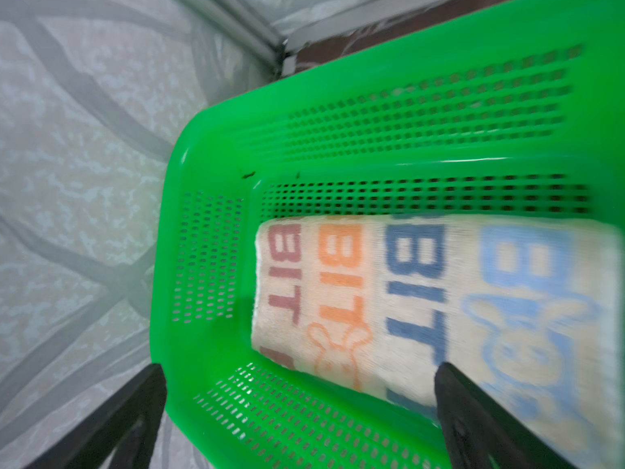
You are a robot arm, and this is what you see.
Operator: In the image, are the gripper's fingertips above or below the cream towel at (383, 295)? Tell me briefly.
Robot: The gripper's fingertips appear below the cream towel at (383, 295) in the image.
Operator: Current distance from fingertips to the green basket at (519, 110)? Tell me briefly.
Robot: Around 6.8 inches to the green basket.
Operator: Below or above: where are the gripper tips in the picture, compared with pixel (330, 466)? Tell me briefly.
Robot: In the picture, the gripper tips are above pixel (330, 466).
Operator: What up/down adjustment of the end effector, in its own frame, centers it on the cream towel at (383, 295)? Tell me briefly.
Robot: Go 2.0 inches down.
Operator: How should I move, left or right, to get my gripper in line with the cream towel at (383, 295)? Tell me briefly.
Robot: Going by the photo, right.
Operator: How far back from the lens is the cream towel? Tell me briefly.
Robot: Around 8.2 inches.
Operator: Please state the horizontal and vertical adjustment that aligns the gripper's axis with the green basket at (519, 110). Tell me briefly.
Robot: Move 4.8 inches right and 2.9 inches up.
